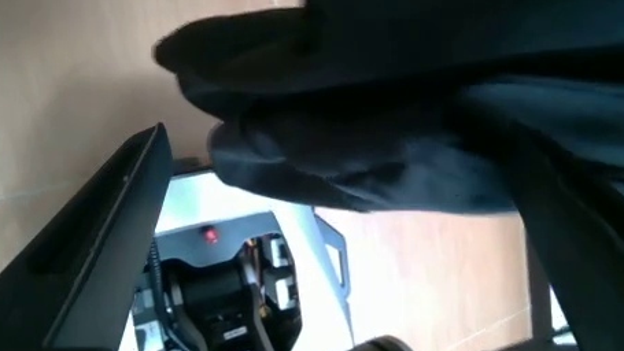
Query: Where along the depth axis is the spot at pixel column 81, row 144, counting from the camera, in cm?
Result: Around 100.8 centimetres
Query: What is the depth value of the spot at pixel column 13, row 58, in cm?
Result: Around 92.9 centimetres
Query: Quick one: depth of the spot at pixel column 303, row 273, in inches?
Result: Around 39.3 inches
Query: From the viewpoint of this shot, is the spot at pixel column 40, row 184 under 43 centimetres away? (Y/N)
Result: N
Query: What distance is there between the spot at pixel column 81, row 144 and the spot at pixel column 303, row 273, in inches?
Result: Around 22.8 inches
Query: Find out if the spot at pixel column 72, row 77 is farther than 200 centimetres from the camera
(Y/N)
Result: N
